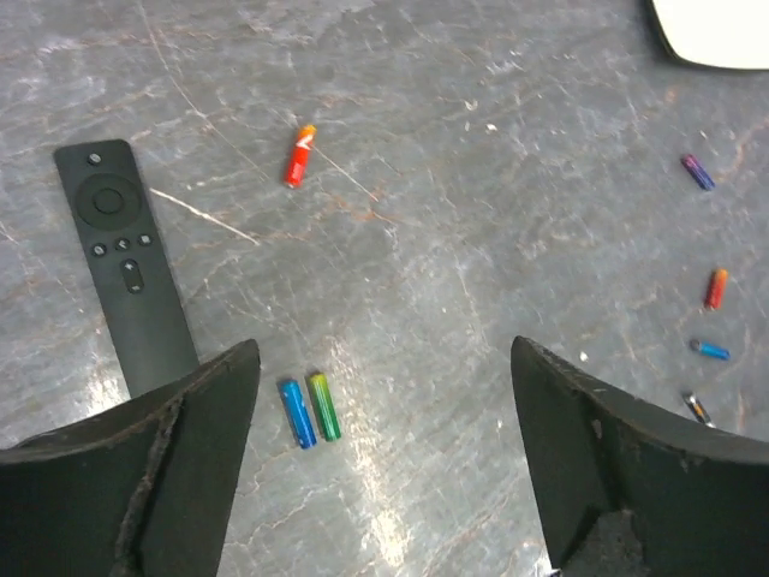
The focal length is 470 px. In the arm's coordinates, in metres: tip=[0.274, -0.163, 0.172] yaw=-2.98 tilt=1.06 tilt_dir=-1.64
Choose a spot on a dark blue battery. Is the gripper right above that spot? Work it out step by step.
Dark blue battery: pixel (290, 387)
Spot straight below the gripper: (291, 356)
Offset right in the image ≈ -0.001 m
Offset up in the image ≈ -0.019 m
Image right, in the arm's axes = (cos(yaw), sin(yaw)) = (cos(-2.98), sin(-2.98)) = (-0.987, -0.161)
Image up, in the arm's axes = (-sin(yaw), cos(yaw)) = (0.161, -0.987)
Move = offset right × image right + offset up × image up = -0.001 × (-0.987, -0.161) + (-0.019) × (0.161, -0.987) = (-0.002, 0.019) m
Target = tip + move = (0.274, -0.163) + (-0.002, 0.019) = (0.272, -0.144) m
Length of the move = √((-0.002)² + 0.019²) = 0.019 m
Lined up (within 0.02 m)? 0.019 < 0.02, so yes
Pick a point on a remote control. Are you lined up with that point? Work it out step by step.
Remote control: pixel (105, 192)
Spot straight below the gripper: (291, 356)
Offset right in the image ≈ -0.107 m
Offset up in the image ≈ 0.089 m
Image right, in the arm's axes = (cos(yaw), sin(yaw)) = (cos(-2.98), sin(-2.98)) = (-0.987, -0.161)
Image up, in the arm's axes = (-sin(yaw), cos(yaw)) = (0.161, -0.987)
Move = offset right × image right + offset up × image up = -0.107 × (-0.987, -0.161) + 0.089 × (0.161, -0.987) = (0.120, -0.071) m
Target = tip + move = (0.274, -0.163) + (0.120, -0.071) = (0.394, -0.234) m
Length of the move = √(0.120² + (-0.071)²) = 0.139 m
Lined up (within 0.02 m)? 0.139 ≥ 0.02, so no
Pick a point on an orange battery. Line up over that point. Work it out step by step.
Orange battery: pixel (300, 156)
Spot straight below the gripper: (291, 356)
Offset right in the image ≈ 0.001 m
Offset up in the image ≈ 0.129 m
Image right, in the arm's axes = (cos(yaw), sin(yaw)) = (cos(-2.98), sin(-2.98)) = (-0.987, -0.161)
Image up, in the arm's axes = (-sin(yaw), cos(yaw)) = (0.161, -0.987)
Move = offset right × image right + offset up × image up = 0.001 × (-0.987, -0.161) + 0.129 × (0.161, -0.987) = (0.020, -0.127) m
Target = tip + move = (0.274, -0.163) + (0.020, -0.127) = (0.294, -0.290) m
Length of the move = √(0.020² + (-0.127)²) = 0.129 m
Lined up before moving (within 0.02 m)? 0.129 ≥ 0.02, so no
